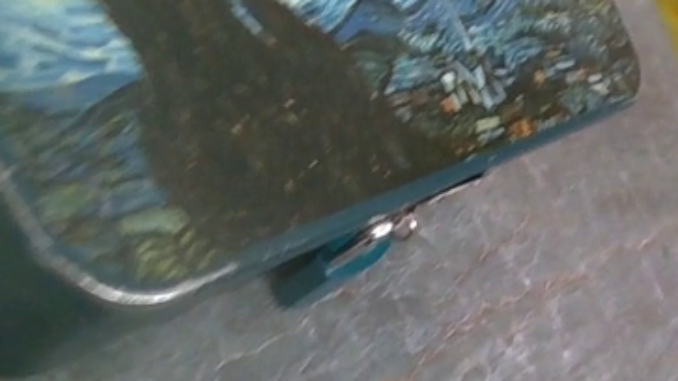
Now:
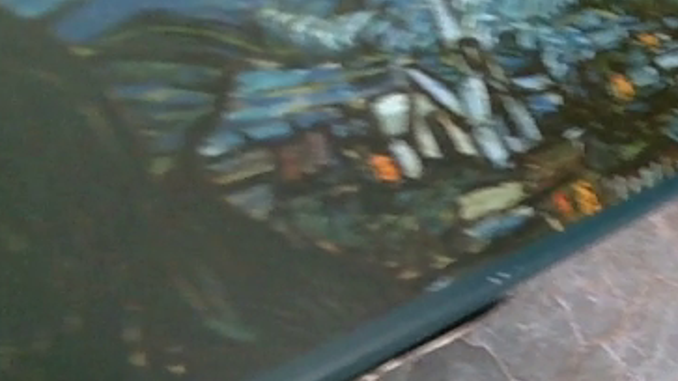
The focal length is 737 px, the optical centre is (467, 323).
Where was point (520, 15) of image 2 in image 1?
[495, 38]
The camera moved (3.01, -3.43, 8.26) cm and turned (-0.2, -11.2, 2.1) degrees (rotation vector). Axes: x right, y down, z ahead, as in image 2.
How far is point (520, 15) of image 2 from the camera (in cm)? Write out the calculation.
In image 1: (495, 38)
Lens distortion: small
With the camera's turn undone = (495, 38) rotated by (0.2, 11.2, -2.1) degrees = (631, 24)
Disparity in x = 631 − 520 = 111 px
Pixels from centre = 631 − 467 = 164 px
Depth = (focal length × move right − pixels from centre × move ahead) / disparity = (737 × 3.01 − 164 × 8.26) / 111 = (2218.37 − 1354.64) / 111 = 863.73 / 111 = 7.8 cm
